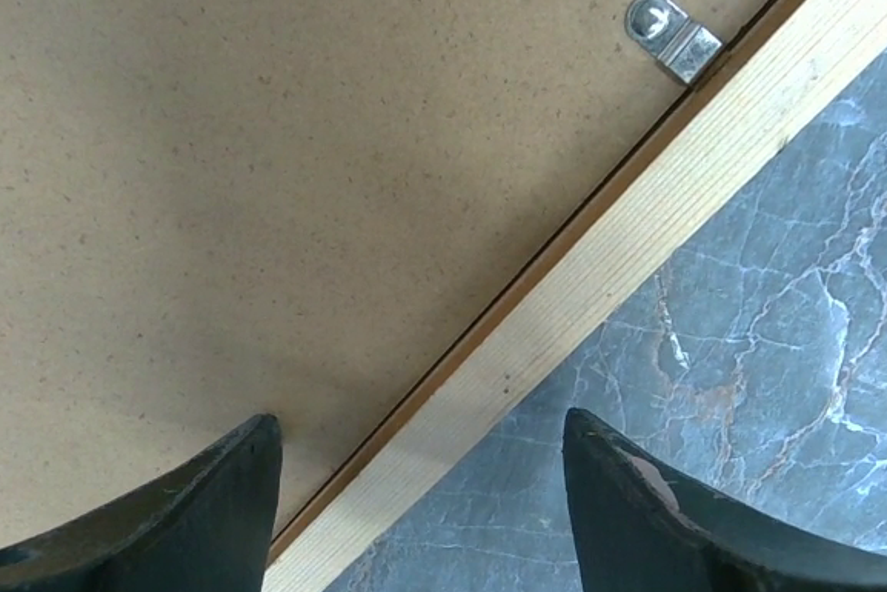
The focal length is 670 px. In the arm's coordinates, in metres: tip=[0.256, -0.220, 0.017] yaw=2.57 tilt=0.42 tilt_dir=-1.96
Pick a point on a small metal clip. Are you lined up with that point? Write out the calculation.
Small metal clip: pixel (674, 37)
Going straight down, the gripper lands at: (419, 426)
Error right in the image ≈ 0.043 m
Error up in the image ≈ 0.080 m
Image right, in the arm's axes = (cos(yaw), sin(yaw)) = (cos(2.57), sin(2.57)) = (-0.841, 0.541)
Image up, in the arm's axes = (-sin(yaw), cos(yaw)) = (-0.541, -0.841)
Move = error right * image right + error up * image up = 0.043 * (-0.841, 0.541) + 0.080 * (-0.541, -0.841) = (-0.079, -0.044) m
Goal = tip + move = (0.256, -0.220) + (-0.079, -0.044) = (0.177, -0.264) m
Distance to move = sqrt((-0.079)^2 + (-0.044)^2) = 0.090 m
Lined up (within 0.02 m)? 0.090 >= 0.02, so no
